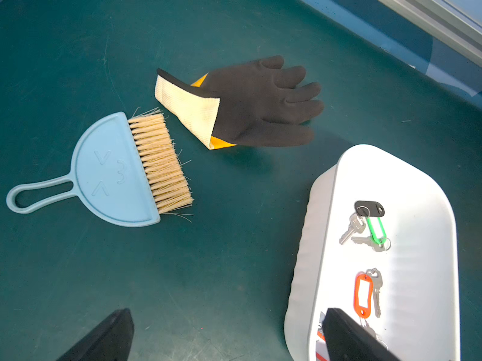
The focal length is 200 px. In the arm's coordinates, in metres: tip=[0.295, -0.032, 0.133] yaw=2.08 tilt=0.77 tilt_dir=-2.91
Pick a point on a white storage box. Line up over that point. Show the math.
White storage box: at (416, 326)
Where the gripper would land: (198, 278)
Error right in the picture ≈ 0.236 m
Error up in the picture ≈ -0.049 m
Picture right, in the arm's axes = (cos(yaw), sin(yaw)) = (cos(2.08), sin(2.08)) = (-0.487, 0.873)
Picture up, in the arm's axes = (-sin(yaw), cos(yaw)) = (-0.873, -0.487)
Move = error right × picture right + error up × picture up = 0.236 × (-0.487, 0.873) + (-0.049) × (-0.873, -0.487) = (-0.072, 0.230) m
Target = tip + move = (0.295, -0.032) + (-0.072, 0.230) = (0.223, 0.198) m
Length of the move = √((-0.072)² + 0.230²) = 0.241 m
Lined up before moving (within 0.02 m)? 0.241 ≥ 0.02, so no
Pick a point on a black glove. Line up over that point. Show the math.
Black glove: at (244, 105)
Where the gripper would land: (198, 278)
Error right in the picture ≈ 0.046 m
Error up in the picture ≈ 0.185 m
Picture right, in the arm's axes = (cos(yaw), sin(yaw)) = (cos(2.08), sin(2.08)) = (-0.487, 0.873)
Picture up, in the arm's axes = (-sin(yaw), cos(yaw)) = (-0.873, -0.487)
Move = error right × picture right + error up × picture up = 0.046 × (-0.487, 0.873) + 0.185 × (-0.873, -0.487) = (-0.184, -0.050) m
Target = tip + move = (0.295, -0.032) + (-0.184, -0.050) = (0.111, -0.082) m
Length of the move = √((-0.184)² + (-0.050)²) = 0.191 m
Lined up before moving (within 0.02 m)? 0.191 ≥ 0.02, so no
